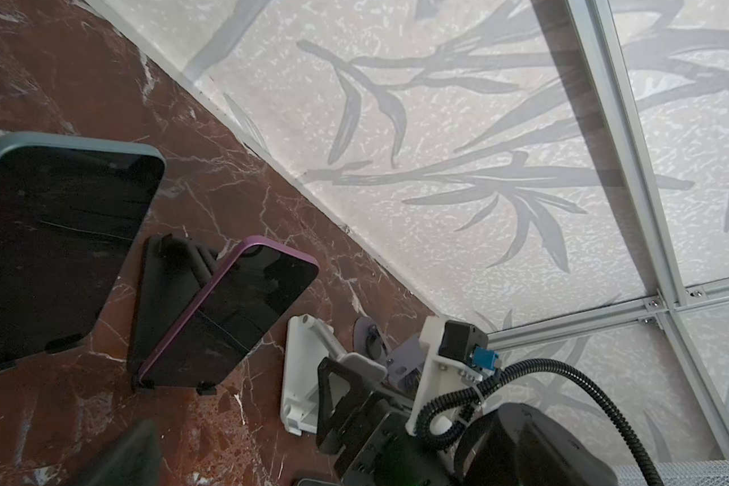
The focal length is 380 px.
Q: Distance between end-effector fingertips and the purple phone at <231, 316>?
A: 19.9 cm
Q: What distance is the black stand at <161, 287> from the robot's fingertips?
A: 28.8 cm
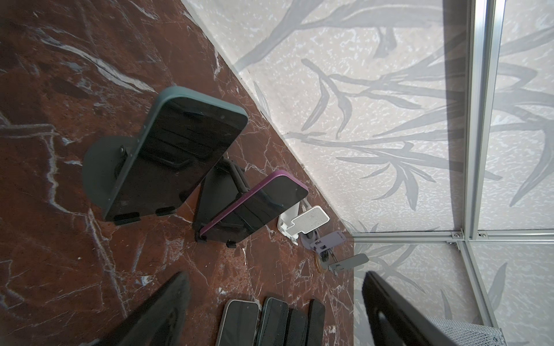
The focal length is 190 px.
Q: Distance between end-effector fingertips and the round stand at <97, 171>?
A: 22.2 cm
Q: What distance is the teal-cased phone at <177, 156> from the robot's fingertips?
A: 11.4 cm
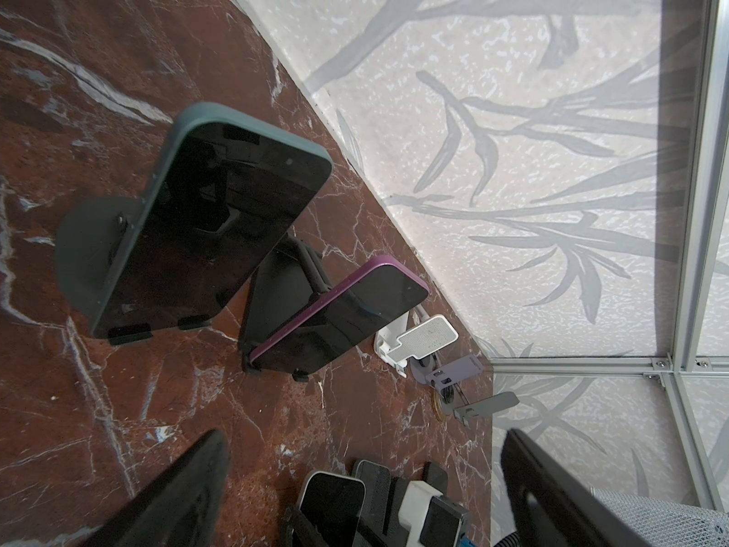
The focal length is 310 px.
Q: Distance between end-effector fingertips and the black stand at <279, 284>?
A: 23.3 cm
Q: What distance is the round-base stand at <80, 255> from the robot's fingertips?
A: 21.2 cm
